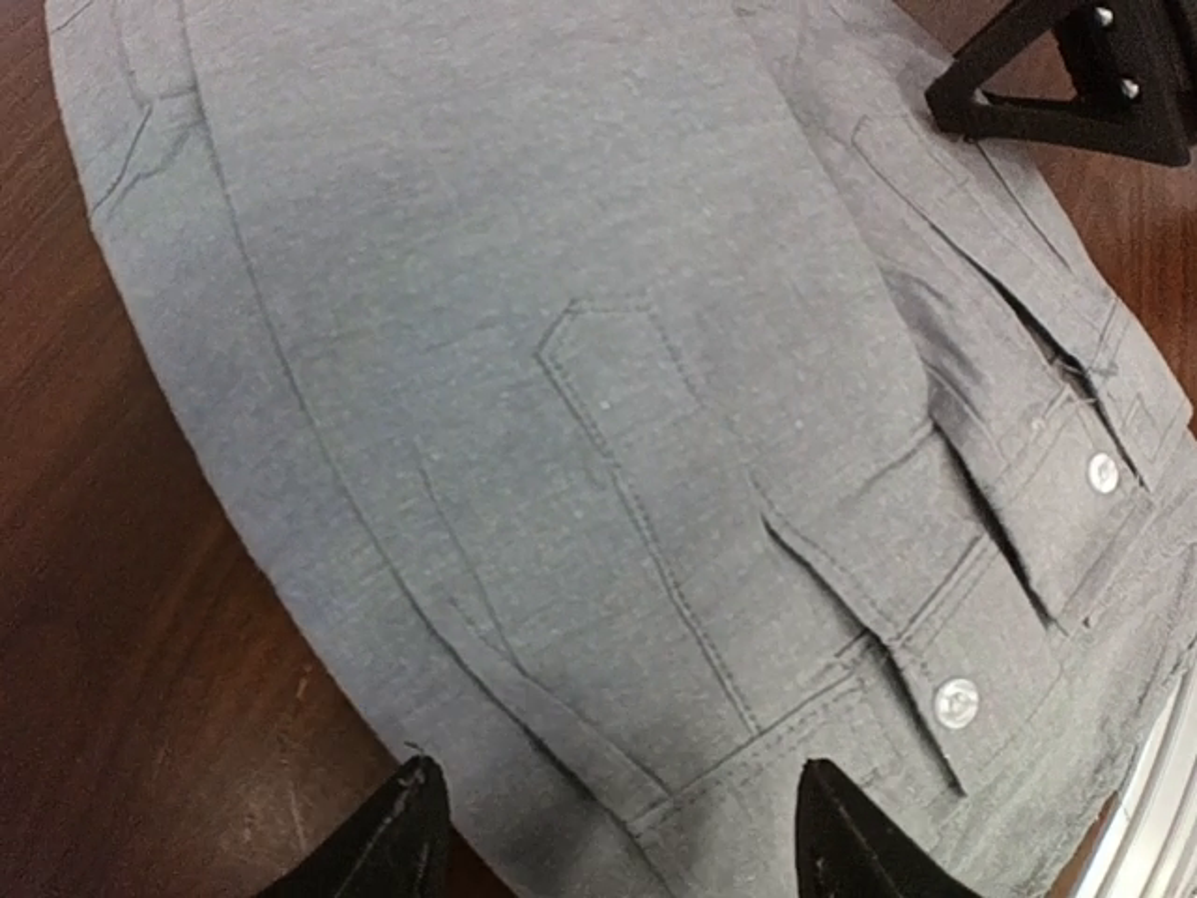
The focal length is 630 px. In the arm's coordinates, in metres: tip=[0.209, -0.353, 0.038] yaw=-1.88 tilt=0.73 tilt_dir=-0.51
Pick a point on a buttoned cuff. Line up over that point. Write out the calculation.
Buttoned cuff: at (1072, 509)
Spot straight below the gripper: (600, 769)
Offset right in the picture ≈ 0.132 m
Offset up in the picture ≈ 0.056 m
Picture right, in the arm's axes = (cos(yaw), sin(yaw)) = (cos(-1.88), sin(-1.88)) = (-0.304, -0.953)
Picture up, in the arm's axes = (-sin(yaw), cos(yaw)) = (0.953, -0.304)
Move = offset right × picture right + offset up × picture up = 0.132 × (-0.304, -0.953) + 0.056 × (0.953, -0.304) = (0.013, -0.143) m
New position = tip + move = (0.209, -0.353) + (0.013, -0.143) = (0.222, -0.496) m
Distance to move = √(0.013² + (-0.143)²) = 0.144 m
Lined up already (within 0.02 m)? 0.144 ≥ 0.02, so no
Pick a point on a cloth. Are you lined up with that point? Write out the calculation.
Cloth: at (562, 375)
Spot straight below the gripper: (600, 769)
Offset right in the picture ≈ -0.009 m
Offset up in the picture ≈ 0.081 m
Picture right, in the arm's axes = (cos(yaw), sin(yaw)) = (cos(-1.88), sin(-1.88)) = (-0.304, -0.953)
Picture up, in the arm's axes = (-sin(yaw), cos(yaw)) = (0.953, -0.304)
Move = offset right × picture right + offset up × picture up = -0.009 × (-0.304, -0.953) + 0.081 × (0.953, -0.304) = (0.080, -0.016) m
New position = tip + move = (0.209, -0.353) + (0.080, -0.016) = (0.289, -0.369) m
Distance to move = √(0.080² + (-0.016)²) = 0.082 m
Lined up (within 0.02 m)? 0.082 ≥ 0.02, so no
